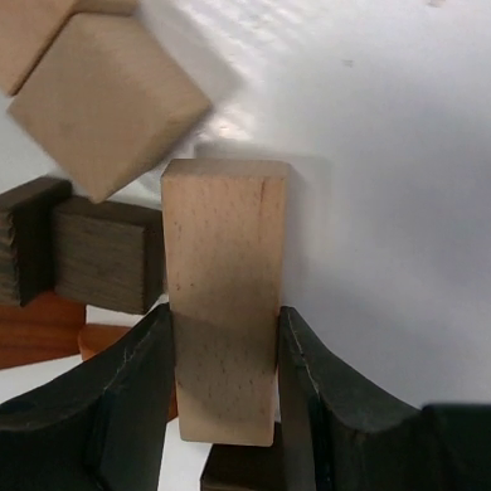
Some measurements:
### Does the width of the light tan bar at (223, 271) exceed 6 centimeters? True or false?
false

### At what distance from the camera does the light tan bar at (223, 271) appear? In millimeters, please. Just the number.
128

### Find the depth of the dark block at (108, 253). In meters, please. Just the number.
0.140

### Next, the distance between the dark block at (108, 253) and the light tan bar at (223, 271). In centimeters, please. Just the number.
3.5

